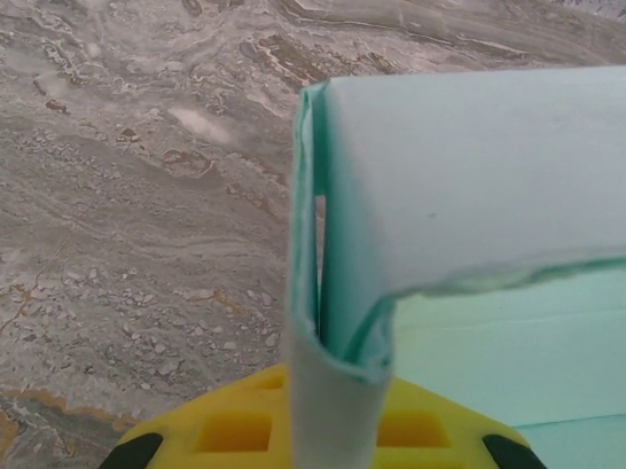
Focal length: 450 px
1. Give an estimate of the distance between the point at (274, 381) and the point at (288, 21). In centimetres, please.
It's about 26.8 cm.
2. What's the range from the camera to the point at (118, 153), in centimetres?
It's 19.9 cm away.
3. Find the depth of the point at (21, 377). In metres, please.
Its depth is about 0.144 m.
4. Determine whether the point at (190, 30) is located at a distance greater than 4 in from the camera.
yep
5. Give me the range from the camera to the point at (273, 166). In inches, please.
I'd say 8.7 in.
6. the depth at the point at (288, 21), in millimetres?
Depth: 291 mm.
